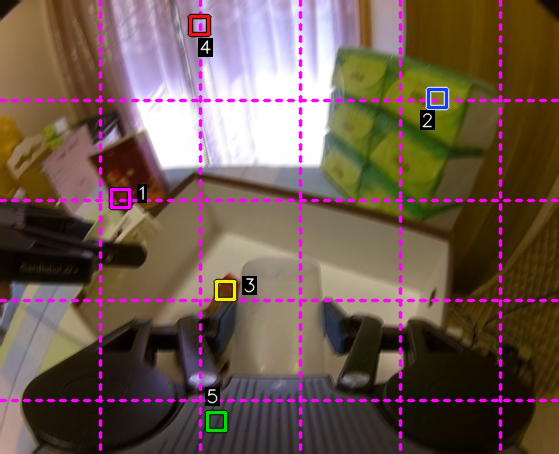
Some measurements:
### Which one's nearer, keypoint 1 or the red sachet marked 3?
the red sachet marked 3

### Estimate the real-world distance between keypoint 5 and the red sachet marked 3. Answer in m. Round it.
~0.26 m

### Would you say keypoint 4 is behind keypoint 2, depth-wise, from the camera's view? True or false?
true

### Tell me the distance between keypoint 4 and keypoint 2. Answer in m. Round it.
~1.14 m

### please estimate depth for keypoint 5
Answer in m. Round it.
~0.04 m

